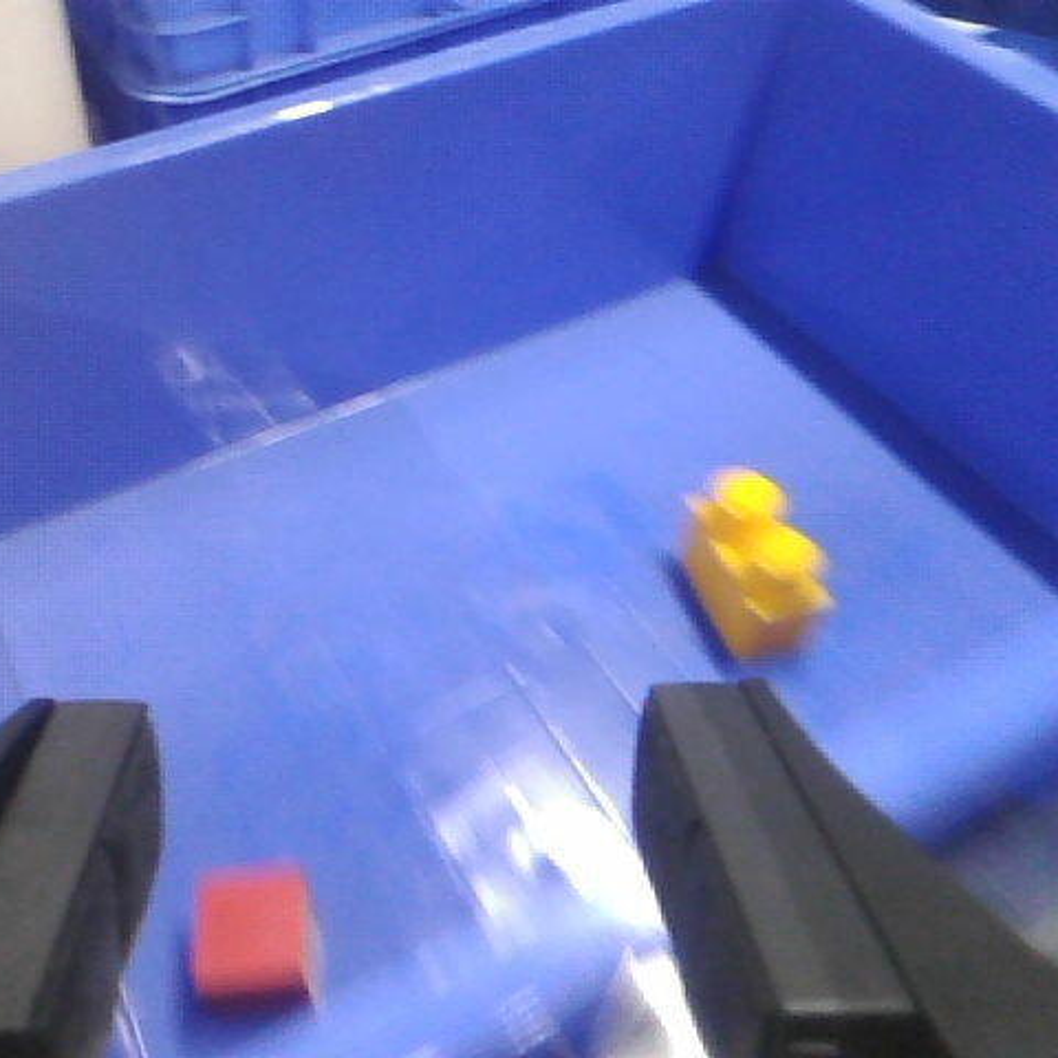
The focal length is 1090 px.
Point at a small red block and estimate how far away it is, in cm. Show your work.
Pixel: (256, 931)
Endpoints: (188, 943), (311, 943)
Size in the image = 311 - 188 = 123 px
True size ~ 3.8 cm
Distance from the camera = focal length * true size / size in the image = 1090 * 3.8 / 123 = 33.7 cm
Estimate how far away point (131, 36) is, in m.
0.452
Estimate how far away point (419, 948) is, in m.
0.372
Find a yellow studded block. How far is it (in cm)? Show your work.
Pixel: (750, 569)
Endpoints: (710, 484), (799, 646)
Size in the image = sqrt((799 - 710)**2 + (646 - 484)**2) = 185 px
True size ~ 7.2 cm
Distance from the camera = focal length * true size / size in the image = 1090 * 7.2 / 185 = 42.4 cm
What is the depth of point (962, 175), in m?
0.454
